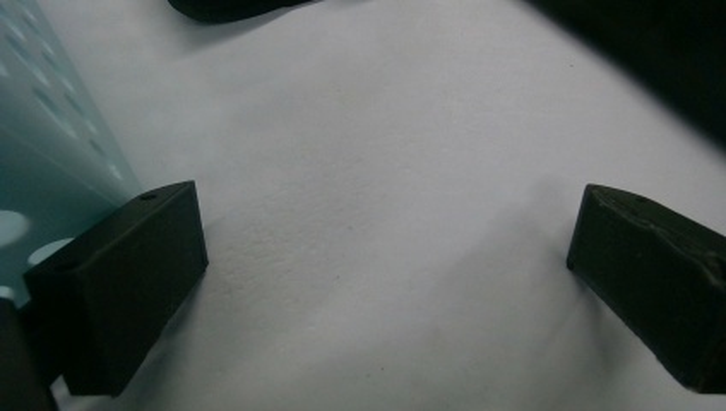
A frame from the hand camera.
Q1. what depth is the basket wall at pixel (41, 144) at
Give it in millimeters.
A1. 58 millimeters.

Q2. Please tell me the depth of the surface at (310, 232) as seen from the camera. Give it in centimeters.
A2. 9.9 centimeters.

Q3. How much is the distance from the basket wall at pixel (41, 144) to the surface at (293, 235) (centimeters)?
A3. 5.5 centimeters.

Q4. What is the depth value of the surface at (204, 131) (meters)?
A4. 0.111 meters.

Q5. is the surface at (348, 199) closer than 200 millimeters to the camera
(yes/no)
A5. Yes.

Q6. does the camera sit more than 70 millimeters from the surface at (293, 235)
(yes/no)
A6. Yes.

